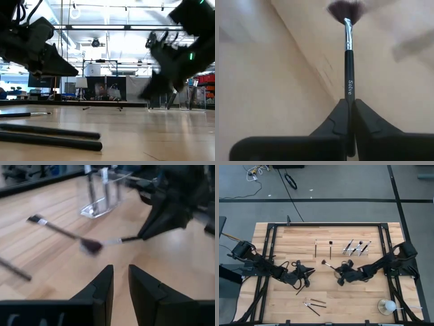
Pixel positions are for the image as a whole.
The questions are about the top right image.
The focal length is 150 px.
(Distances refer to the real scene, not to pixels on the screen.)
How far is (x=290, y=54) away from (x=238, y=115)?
3.67 inches

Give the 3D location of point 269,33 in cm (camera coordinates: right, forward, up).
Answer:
(-8.7, 22.9, 7.3)

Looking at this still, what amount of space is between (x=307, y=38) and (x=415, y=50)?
0.14 metres

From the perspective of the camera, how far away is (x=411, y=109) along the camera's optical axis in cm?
13.4

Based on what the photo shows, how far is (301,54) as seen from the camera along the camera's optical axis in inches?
7.64

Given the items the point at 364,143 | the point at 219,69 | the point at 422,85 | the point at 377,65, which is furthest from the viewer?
the point at 219,69

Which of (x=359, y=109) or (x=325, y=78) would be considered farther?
(x=325, y=78)

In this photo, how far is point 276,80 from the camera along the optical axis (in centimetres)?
17.5

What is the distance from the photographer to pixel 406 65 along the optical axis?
0.535 ft

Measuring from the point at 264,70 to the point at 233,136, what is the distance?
8.0cm

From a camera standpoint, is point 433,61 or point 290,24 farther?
point 290,24

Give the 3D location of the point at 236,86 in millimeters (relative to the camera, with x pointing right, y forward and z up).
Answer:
(-105, 177, -8)

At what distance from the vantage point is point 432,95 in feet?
0.46

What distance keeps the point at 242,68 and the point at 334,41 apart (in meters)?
0.13

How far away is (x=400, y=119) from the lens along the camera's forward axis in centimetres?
13.0

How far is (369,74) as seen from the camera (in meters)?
0.16

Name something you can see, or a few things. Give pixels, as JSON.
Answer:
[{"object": "fan brush", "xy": [347, 67]}]

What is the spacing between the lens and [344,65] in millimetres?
175
